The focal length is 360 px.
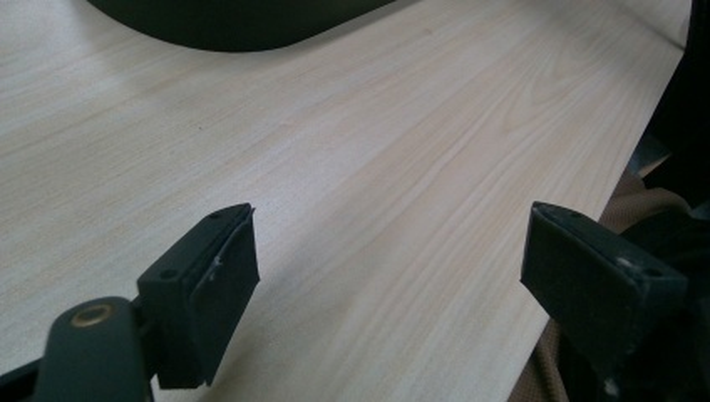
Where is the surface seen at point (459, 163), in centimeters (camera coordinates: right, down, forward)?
(5.4, -2.0, 18.8)

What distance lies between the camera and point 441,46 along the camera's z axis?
22.9 cm

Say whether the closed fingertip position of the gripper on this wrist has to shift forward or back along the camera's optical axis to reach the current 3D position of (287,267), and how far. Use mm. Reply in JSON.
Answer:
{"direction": "forward", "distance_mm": 25}

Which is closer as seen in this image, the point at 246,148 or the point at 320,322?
the point at 320,322

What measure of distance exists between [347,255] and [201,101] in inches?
3.65

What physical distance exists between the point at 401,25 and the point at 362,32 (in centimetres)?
3.1

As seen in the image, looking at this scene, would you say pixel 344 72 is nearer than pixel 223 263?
No

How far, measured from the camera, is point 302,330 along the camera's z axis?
130 mm

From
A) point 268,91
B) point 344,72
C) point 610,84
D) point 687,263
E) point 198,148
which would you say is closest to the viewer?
point 198,148

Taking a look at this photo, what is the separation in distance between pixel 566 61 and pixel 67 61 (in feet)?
1.00

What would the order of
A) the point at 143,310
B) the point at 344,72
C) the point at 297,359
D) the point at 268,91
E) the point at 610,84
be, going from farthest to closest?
the point at 610,84
the point at 344,72
the point at 268,91
the point at 297,359
the point at 143,310

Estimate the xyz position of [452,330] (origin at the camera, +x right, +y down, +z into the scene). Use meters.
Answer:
(0.039, 0.052, 0.146)

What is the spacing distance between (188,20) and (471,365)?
0.610 feet

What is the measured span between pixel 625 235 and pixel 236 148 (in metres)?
0.29

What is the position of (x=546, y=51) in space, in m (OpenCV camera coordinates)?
(0.141, -0.111, 0.266)

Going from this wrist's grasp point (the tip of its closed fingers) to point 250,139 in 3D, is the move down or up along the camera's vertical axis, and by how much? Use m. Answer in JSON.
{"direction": "up", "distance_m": 0.034}

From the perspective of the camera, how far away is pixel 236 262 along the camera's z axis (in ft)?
0.27

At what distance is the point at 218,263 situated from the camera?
74mm

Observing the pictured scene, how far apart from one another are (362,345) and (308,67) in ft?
0.45

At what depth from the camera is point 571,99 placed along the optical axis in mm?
247

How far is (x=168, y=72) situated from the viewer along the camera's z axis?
0.16m

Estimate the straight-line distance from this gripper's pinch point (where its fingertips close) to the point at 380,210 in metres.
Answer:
0.05

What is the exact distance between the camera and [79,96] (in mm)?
143

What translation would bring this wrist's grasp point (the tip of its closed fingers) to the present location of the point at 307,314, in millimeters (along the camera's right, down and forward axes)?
(-27, 34, 19)

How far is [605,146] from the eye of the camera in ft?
0.77

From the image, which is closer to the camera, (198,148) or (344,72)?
(198,148)

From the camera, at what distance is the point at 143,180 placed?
136 mm
